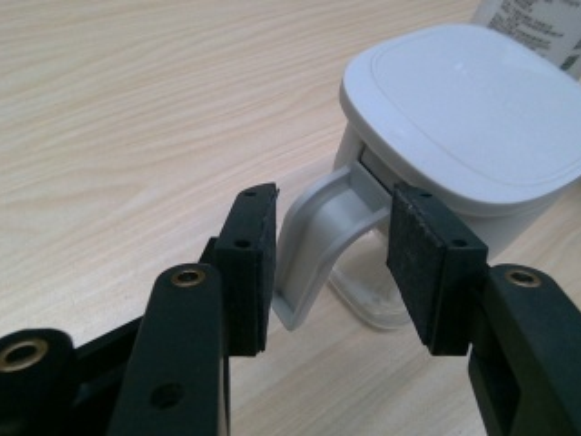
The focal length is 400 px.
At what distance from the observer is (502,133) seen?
0.375ft

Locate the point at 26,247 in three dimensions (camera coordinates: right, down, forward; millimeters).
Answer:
(-131, 15, 201)

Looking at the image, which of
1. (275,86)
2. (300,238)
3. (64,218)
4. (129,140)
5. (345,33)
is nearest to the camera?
(300,238)

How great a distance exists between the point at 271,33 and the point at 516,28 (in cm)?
18.6

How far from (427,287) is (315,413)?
0.116 metres

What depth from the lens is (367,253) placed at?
0.219m

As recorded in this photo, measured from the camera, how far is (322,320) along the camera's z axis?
19.6 cm

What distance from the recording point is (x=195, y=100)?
27.5 cm

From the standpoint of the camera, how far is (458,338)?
0.083 metres

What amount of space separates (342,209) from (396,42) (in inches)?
2.41

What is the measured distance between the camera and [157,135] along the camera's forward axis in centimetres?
25.3

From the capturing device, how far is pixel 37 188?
221mm

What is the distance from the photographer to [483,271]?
0.250ft

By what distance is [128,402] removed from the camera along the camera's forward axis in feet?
0.163

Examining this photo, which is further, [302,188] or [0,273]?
[302,188]

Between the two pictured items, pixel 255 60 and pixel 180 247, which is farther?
pixel 255 60

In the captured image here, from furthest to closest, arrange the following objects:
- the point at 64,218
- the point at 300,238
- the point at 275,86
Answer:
the point at 275,86, the point at 64,218, the point at 300,238

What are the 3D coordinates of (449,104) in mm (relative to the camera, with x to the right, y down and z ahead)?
(49, -35, 119)

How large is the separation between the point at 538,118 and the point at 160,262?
176 millimetres

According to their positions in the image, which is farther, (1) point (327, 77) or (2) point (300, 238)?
(1) point (327, 77)

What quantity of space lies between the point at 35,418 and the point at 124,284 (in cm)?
15.4

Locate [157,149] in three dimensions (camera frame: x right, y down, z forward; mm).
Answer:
(-82, -42, 246)

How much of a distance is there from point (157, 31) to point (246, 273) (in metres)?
0.298
